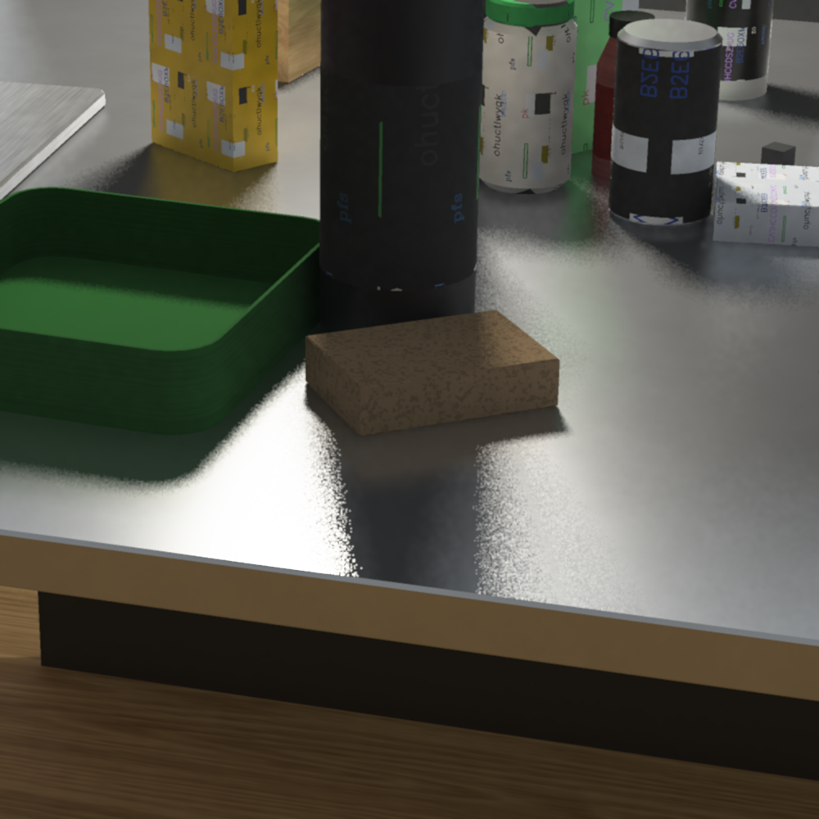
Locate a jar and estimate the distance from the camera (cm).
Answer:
(527, 95), 158.9 cm

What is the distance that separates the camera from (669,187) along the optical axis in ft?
5.072

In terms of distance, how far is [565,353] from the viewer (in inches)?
53.69

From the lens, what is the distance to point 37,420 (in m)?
1.265

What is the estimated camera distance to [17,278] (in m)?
1.449

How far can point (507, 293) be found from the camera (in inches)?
57.05

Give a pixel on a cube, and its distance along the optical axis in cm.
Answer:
[778,154], 166.6 cm

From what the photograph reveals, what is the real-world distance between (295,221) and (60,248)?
0.155m

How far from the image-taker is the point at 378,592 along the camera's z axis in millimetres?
1107

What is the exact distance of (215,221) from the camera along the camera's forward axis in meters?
1.445

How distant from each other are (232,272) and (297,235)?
50 mm

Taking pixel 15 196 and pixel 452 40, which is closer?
pixel 452 40

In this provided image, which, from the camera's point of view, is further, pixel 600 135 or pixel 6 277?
pixel 600 135

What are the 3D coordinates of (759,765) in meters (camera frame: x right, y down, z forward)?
(0.334, 0.340, 2.343)

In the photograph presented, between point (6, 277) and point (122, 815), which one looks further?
point (122, 815)

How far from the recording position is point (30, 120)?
1713 millimetres

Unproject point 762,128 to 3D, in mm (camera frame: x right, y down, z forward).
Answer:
(255, -202, 1770)

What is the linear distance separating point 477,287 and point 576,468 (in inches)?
10.22

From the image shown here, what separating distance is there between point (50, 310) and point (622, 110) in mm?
391
